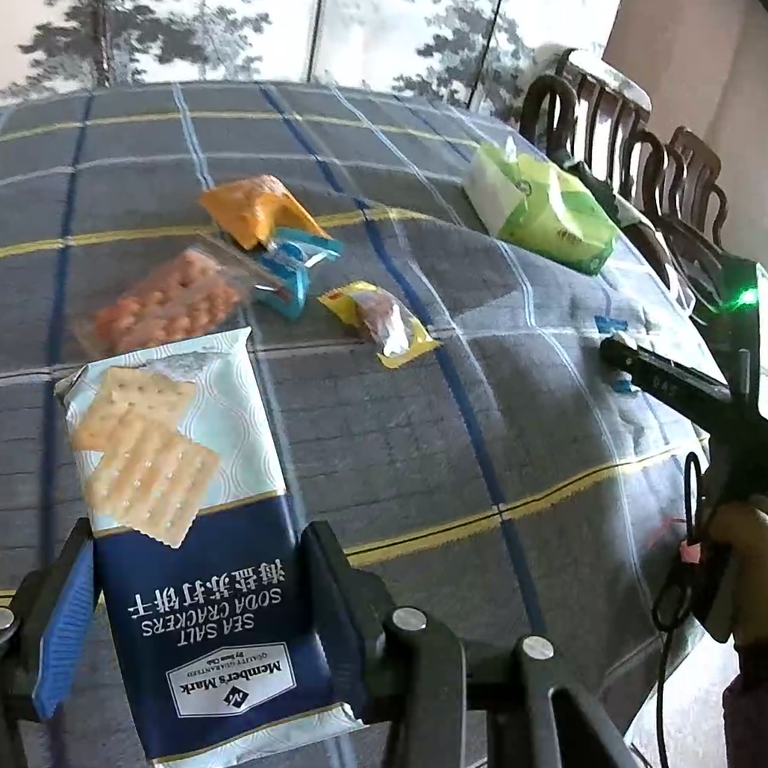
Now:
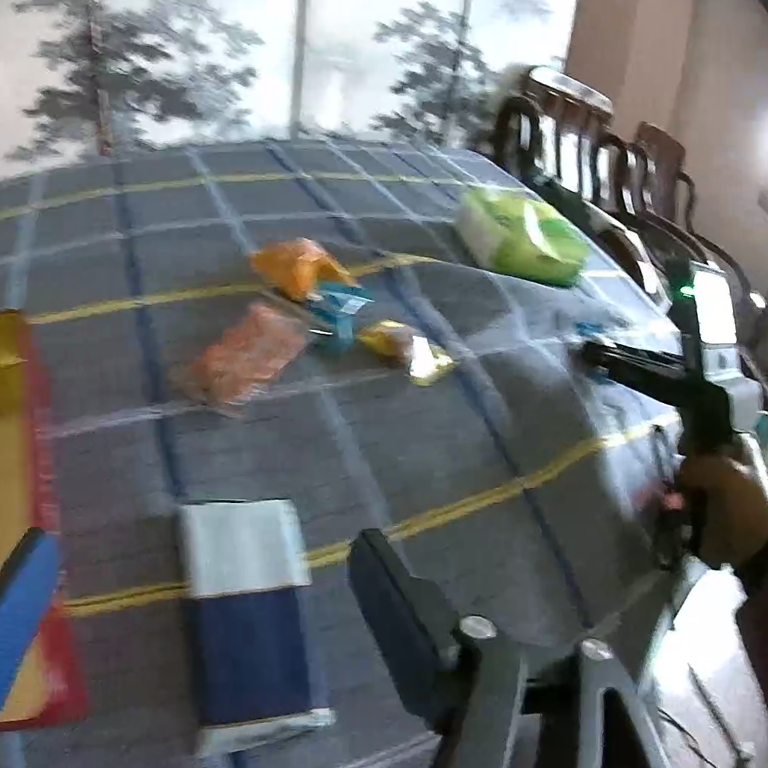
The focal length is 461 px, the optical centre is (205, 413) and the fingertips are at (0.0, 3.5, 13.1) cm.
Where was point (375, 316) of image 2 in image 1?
[346, 275]
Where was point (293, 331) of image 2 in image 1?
[229, 284]
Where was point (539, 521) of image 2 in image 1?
[516, 565]
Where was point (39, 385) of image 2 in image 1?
out of view
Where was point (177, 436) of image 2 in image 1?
[61, 406]
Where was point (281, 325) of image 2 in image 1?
[214, 275]
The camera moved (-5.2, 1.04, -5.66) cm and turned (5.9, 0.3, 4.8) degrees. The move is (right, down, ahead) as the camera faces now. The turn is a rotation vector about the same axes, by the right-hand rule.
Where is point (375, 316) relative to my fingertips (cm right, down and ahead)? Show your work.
In image 1: (346, 275)
Lens distortion: too large to triangulate
Estimated depth ≈ 33.3 cm
Right of the camera ≈ 13.1 cm
Down from the camera ≈ -7.5 cm
From the fingertips = (right, down, depth) − fingertips = (13.1, -7.5, 33.3) − (0.0, 3.5, 13.1) = (13.1, -11.0, 20.2) cm
Between the fingers? no
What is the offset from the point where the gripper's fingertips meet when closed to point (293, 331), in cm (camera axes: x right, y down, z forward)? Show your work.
In image 1: (229, 284)
Lens distortion: small
Corrected for the turn = (229, 284) rotated by (-5.9, -0.3, -4.8) degrees = (217, 332)
Shift in x = 217 − 293 = -76 px
Pixels from centre = 217 − 205 = 12 px
Depth = (focal length × move right − pixels from centre × move ahead) ÷ shift = (461 × (-5.2) − 12 × (-5.66)) ÷ (-76) = (-2397.2 − (-67.92)) ÷ (-76) = -2329.28 ÷ (-76) = 30.6 cm
Right of the camera ≈ 6.0 cm
Down from the camera ≈ -5.6 cm
From the fingertips = (right, down, depth) − fingertips = (6.0, -5.6, 30.6) − (0.0, 3.5, 13.1) = (6.0, -9.1, 17.5) cm
Between the fingers? no
